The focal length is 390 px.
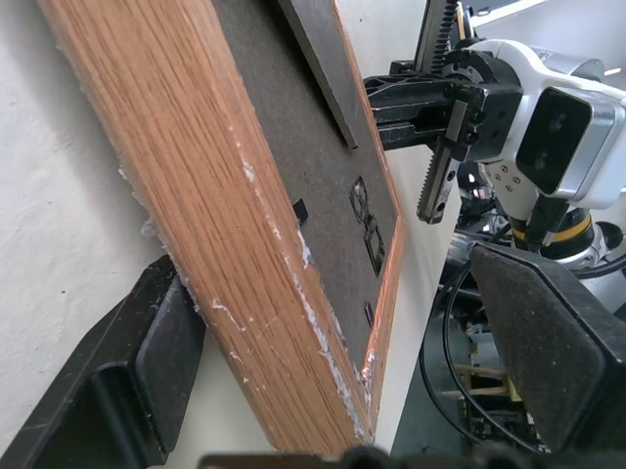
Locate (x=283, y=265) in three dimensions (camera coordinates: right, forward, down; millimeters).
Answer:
(-6, 73, 5)

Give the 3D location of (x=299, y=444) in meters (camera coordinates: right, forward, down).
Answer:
(-0.003, 0.089, 0.049)

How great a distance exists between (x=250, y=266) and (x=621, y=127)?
169 mm

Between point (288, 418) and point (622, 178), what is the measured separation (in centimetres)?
17.8

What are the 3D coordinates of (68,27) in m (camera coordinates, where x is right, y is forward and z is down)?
(-0.041, 0.065, -0.036)

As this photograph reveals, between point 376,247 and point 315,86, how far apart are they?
2.61 inches

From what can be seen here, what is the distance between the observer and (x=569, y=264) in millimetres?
309

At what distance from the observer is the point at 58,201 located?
8.0 cm

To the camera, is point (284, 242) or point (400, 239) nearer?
point (284, 242)

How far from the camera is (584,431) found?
6.3 cm

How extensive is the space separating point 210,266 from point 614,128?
0.566 feet

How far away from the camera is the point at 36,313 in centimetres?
7.5

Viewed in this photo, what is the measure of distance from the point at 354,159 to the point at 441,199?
0.092 m

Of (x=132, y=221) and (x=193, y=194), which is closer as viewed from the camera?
(x=193, y=194)

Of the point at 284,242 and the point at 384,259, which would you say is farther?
the point at 384,259

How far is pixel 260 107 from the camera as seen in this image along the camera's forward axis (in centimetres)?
8.3

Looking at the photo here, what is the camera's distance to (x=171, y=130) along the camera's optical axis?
0.221 ft

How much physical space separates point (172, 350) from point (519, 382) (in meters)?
0.070

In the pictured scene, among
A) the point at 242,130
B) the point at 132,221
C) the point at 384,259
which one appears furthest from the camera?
the point at 384,259

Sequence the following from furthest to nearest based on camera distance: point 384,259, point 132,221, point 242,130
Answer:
point 384,259 > point 132,221 > point 242,130

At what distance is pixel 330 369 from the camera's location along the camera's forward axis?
0.264 ft

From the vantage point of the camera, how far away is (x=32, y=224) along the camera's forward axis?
0.076m

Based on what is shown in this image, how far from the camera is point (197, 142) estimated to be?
6.8 cm
